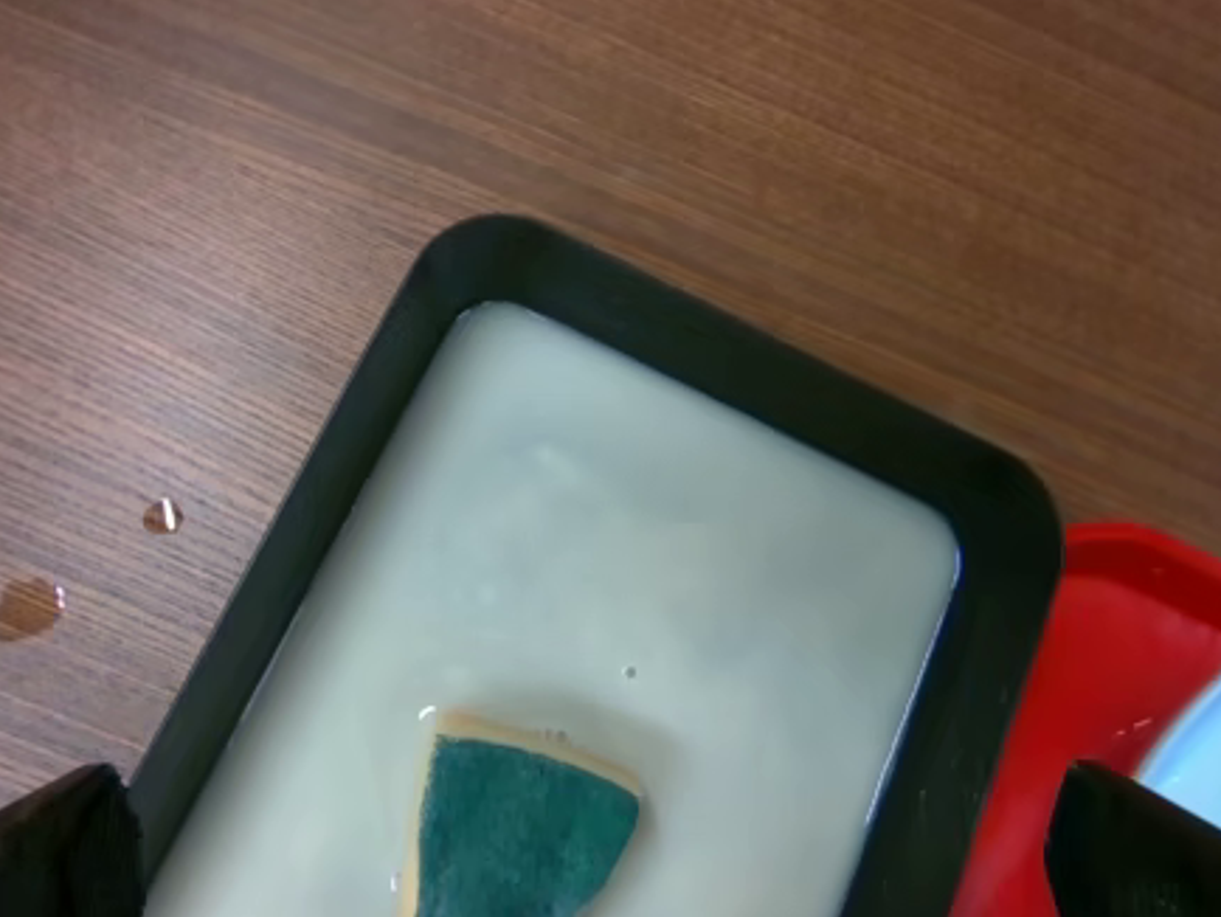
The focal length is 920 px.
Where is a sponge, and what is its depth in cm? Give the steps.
Location: (510, 870)
Opposite edges: (419, 862), (592, 899)
Size in pixels = sqrt((592 - 419)^2 + (899 - 862)^2) = 177 px
Physical size: about 4.7 cm
Distance = focal length * physical size / size in pixels = 920 * 4.7 / 177 = 24.4 cm
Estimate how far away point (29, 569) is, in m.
0.246
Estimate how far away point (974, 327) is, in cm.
29.7
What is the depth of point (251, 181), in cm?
27.7
